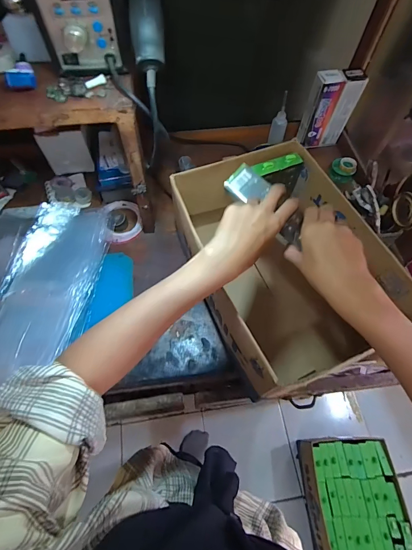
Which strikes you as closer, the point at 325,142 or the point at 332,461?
the point at 325,142

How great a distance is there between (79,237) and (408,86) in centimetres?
81.4

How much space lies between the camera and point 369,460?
104.0 centimetres

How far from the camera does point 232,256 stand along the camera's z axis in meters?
0.35

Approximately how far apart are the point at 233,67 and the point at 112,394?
2.515 feet

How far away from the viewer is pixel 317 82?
2.044ft

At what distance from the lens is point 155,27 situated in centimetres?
32.0

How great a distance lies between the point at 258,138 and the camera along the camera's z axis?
0.75m

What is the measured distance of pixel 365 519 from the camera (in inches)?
38.58

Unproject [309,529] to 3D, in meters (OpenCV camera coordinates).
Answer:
(0.315, 0.768, 1.071)

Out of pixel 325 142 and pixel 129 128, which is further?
pixel 325 142

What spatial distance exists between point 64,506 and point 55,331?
311mm

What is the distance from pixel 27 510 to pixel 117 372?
4.98 inches

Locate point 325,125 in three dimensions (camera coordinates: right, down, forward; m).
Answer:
(0.274, -0.346, 0.701)

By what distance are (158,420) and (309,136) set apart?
1.04 meters

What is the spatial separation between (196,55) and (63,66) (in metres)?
0.43

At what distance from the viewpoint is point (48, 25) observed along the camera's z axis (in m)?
0.35

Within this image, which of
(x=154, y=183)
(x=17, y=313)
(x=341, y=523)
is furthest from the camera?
(x=341, y=523)

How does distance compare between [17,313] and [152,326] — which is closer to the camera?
[152,326]

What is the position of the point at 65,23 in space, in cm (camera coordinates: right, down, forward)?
(-17.1, -30.5, 34.9)

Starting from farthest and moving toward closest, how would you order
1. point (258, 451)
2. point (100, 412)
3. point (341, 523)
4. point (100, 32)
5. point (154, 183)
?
1. point (258, 451)
2. point (341, 523)
3. point (154, 183)
4. point (100, 32)
5. point (100, 412)

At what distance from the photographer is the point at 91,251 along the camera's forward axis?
609mm

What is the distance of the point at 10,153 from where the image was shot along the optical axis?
0.71 m
